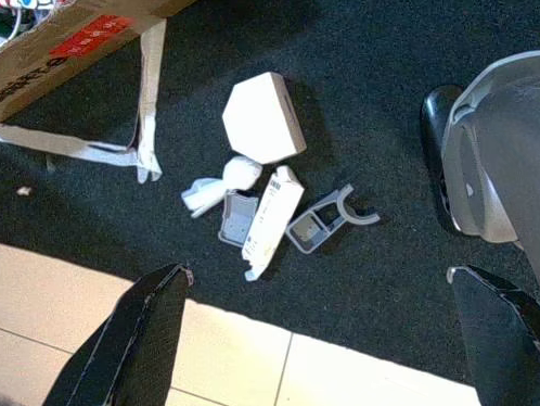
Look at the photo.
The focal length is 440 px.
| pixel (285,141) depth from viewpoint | 54.1 cm |
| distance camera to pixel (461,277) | 10.5 cm |
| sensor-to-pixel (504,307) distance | 8.2 cm |
